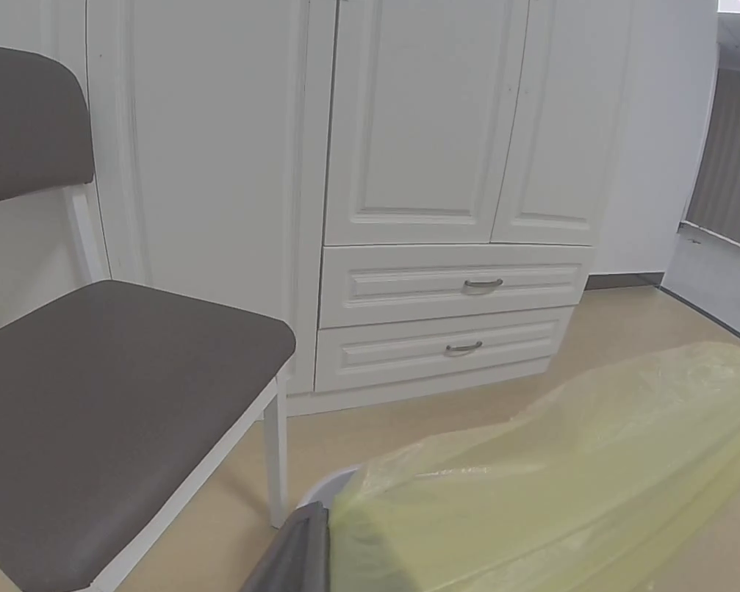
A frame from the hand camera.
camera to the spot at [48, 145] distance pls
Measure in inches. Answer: 15.5
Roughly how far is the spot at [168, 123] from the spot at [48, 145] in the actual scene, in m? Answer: 0.191
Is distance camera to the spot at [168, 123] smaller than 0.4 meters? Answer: no
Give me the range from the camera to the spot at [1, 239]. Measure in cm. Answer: 47.6
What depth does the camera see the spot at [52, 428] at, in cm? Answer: 24.9
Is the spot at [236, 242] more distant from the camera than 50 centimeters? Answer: yes
